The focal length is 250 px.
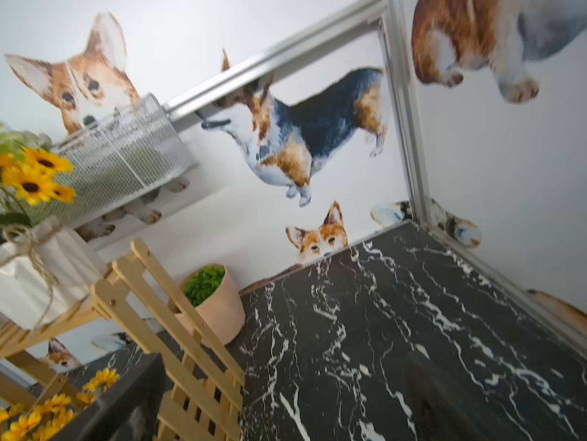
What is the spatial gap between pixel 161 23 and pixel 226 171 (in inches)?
10.11

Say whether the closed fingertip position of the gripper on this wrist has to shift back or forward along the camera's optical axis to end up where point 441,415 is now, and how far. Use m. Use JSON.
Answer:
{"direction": "back", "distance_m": 0.019}

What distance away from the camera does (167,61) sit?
0.441 m

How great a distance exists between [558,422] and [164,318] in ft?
1.416

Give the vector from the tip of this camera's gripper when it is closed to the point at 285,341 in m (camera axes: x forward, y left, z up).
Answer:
(0.366, 0.012, -0.161)

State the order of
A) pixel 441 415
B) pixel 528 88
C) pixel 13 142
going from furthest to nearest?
pixel 13 142, pixel 528 88, pixel 441 415

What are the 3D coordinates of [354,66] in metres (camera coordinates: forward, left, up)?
(0.487, -0.118, 0.278)

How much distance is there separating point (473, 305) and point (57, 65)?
30.79 inches

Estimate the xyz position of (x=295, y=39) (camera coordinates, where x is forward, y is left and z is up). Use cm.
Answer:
(43.8, -0.2, 29.6)

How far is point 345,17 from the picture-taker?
43.3cm

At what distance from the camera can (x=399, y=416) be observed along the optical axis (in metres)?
0.308

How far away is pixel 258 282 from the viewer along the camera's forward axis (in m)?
0.644

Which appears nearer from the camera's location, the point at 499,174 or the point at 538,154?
the point at 538,154

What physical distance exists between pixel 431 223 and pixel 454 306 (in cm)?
26.0

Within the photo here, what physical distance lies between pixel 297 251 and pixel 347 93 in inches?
13.89

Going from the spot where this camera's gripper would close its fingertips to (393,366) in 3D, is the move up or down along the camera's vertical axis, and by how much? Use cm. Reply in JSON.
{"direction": "down", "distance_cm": 14.2}

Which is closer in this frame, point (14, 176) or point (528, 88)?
point (14, 176)

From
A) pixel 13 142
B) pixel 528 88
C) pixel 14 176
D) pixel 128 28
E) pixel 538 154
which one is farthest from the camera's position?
pixel 128 28

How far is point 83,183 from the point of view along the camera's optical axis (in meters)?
0.388

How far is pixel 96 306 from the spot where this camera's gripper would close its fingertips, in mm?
222

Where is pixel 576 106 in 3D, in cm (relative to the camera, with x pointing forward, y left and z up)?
(25.9, -28.3, 10.6)

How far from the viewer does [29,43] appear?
1.323 ft

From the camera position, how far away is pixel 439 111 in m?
0.448

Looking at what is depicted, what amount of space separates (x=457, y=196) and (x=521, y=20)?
0.278m

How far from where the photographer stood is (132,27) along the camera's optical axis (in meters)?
0.415

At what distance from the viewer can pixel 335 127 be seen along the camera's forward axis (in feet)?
1.738
